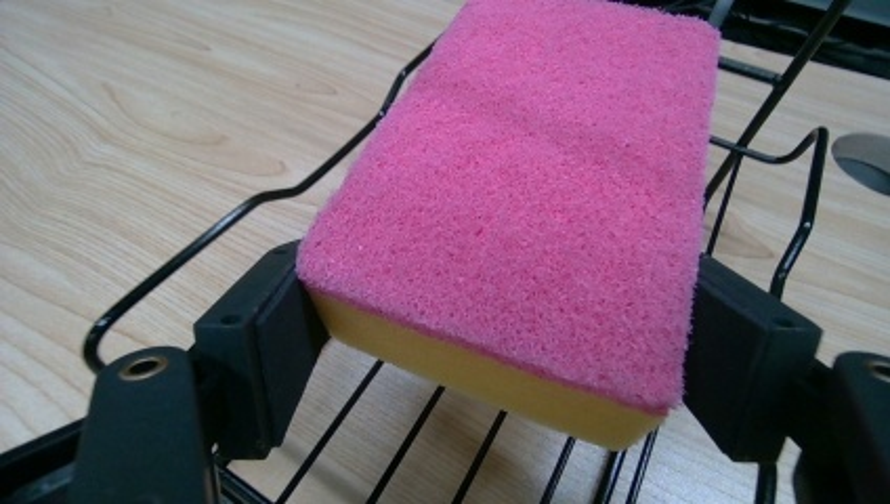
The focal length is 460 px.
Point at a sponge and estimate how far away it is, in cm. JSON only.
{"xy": [498, 255], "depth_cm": 7.7}
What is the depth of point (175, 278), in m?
0.183
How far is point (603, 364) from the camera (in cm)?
6.8
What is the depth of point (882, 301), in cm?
18.1
